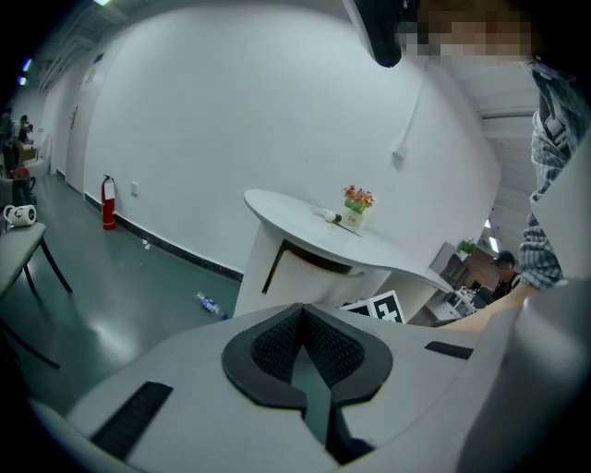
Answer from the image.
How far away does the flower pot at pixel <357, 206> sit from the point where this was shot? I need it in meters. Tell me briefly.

Close to 0.623 m.

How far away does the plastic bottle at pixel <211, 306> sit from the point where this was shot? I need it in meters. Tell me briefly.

Close to 0.688 m.

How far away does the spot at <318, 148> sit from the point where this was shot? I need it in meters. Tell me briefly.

Close to 0.703 m.

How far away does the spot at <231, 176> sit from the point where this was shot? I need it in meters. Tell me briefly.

Close to 0.737 m.

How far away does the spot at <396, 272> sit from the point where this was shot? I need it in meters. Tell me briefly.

Close to 0.364 m.

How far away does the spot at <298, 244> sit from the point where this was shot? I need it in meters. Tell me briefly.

Close to 0.256 m.

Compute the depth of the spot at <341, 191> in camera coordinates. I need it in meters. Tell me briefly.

0.799 m or so.

